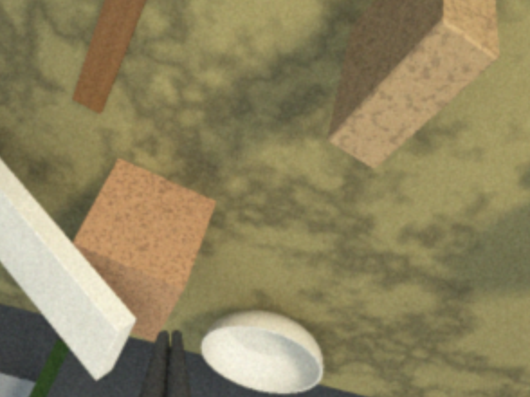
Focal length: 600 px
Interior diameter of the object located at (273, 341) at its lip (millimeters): 83 millimetres
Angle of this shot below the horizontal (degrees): 44 deg
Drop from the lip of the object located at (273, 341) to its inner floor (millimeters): 22 millimetres
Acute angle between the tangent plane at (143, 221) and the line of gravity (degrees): 0 deg
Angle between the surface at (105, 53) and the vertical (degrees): 90 deg
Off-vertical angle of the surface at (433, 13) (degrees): 1 deg
